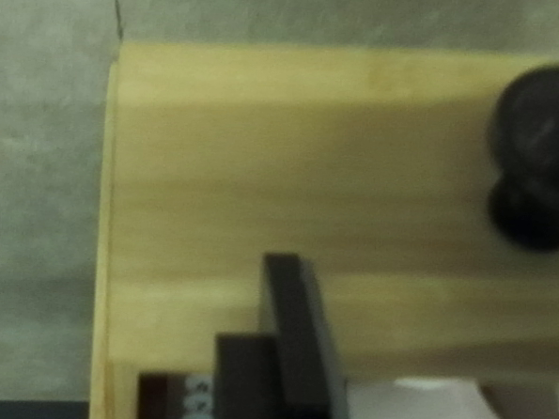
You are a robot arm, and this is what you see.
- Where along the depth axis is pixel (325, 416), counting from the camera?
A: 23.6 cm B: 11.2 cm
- B
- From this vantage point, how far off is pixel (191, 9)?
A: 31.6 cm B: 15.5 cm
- A
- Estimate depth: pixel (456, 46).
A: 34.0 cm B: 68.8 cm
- A
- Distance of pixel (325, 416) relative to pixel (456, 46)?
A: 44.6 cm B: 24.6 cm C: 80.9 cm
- B
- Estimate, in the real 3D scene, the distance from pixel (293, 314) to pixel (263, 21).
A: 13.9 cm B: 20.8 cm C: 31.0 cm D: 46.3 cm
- B
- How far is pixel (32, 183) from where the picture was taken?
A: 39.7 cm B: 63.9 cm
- A
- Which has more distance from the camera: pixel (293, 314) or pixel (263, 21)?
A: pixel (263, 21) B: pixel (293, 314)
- A
